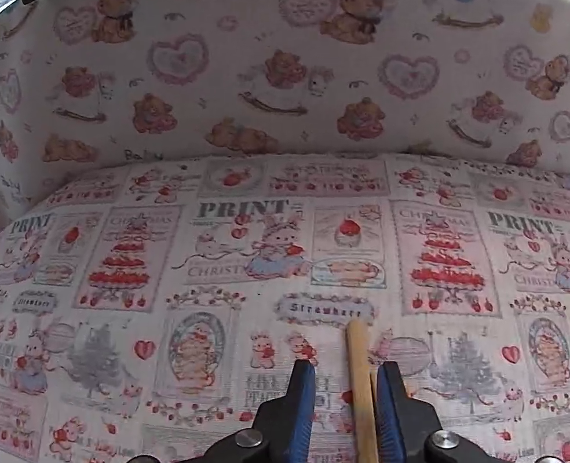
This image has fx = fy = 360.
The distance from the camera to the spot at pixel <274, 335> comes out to 149 millimetres.
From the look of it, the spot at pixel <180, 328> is 156 millimetres from the camera.
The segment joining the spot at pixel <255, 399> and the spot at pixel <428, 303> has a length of 89 millimetres.
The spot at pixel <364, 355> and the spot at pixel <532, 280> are 110 millimetres apart.
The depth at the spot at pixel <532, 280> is 162 millimetres.
